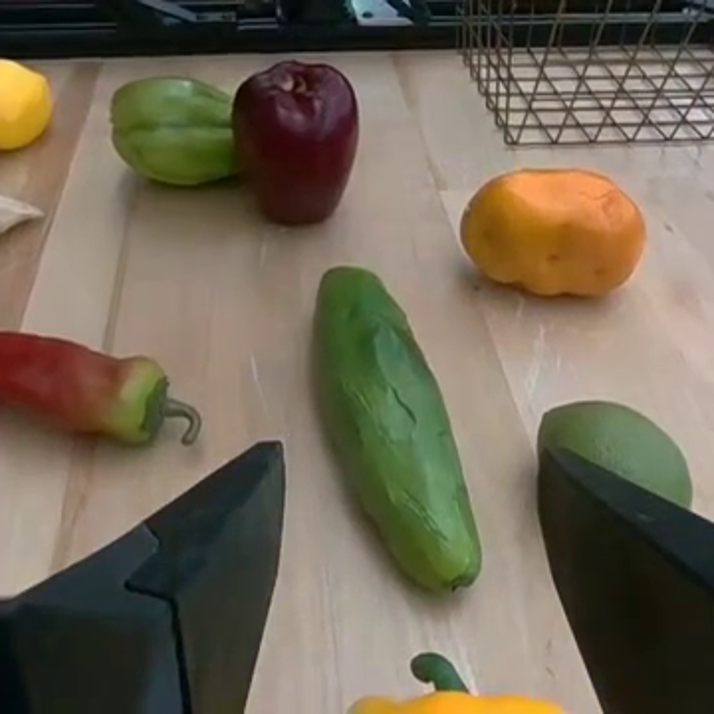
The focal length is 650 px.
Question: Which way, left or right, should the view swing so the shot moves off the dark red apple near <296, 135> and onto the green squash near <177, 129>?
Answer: left

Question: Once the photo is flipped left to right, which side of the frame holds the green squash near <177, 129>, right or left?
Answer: right

